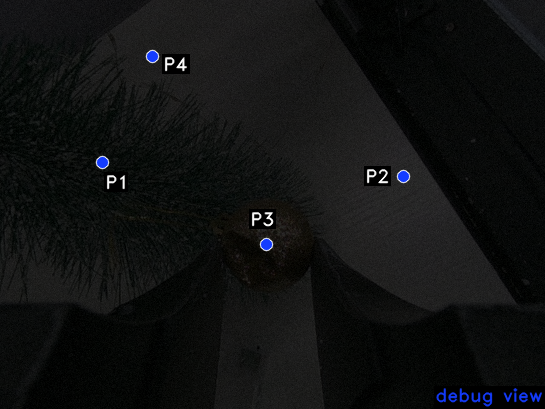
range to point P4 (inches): 20.3
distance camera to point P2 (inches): 12.7
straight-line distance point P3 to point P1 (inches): 3.3
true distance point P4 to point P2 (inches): 16.7
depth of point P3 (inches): 4.9
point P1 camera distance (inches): 5.7
